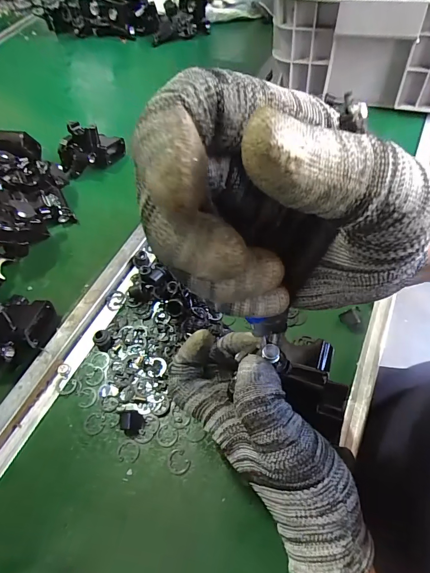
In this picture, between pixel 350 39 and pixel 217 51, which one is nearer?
pixel 350 39

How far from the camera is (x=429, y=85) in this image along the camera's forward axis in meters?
0.484

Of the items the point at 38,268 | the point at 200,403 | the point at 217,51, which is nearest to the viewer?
the point at 200,403

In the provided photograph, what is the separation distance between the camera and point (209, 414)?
20.7cm

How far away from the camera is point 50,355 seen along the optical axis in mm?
336

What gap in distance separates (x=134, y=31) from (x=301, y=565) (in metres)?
0.763

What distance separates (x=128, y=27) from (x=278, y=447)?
0.717 meters

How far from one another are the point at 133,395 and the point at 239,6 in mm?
722

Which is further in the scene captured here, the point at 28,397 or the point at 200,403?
the point at 28,397

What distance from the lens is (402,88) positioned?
1.639 feet

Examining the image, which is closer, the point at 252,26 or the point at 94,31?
the point at 94,31

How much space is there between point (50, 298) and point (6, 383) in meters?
0.096

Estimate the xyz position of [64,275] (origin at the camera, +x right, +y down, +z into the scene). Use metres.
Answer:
(-0.174, -0.013, 0.407)

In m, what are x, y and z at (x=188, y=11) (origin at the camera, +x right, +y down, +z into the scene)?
(-0.048, -0.487, 0.621)

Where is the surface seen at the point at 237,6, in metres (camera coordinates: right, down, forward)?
(0.043, -0.526, 0.658)

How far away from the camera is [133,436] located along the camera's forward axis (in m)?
0.303

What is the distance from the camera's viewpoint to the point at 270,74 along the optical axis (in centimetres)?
60.0

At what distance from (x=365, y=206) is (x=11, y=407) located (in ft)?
1.092

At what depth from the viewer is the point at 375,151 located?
9.5cm

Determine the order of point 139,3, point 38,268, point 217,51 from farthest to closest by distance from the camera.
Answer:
1. point 217,51
2. point 139,3
3. point 38,268

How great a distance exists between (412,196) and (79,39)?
0.736 meters

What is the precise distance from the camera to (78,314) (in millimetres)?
359

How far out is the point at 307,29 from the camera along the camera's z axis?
0.470 metres
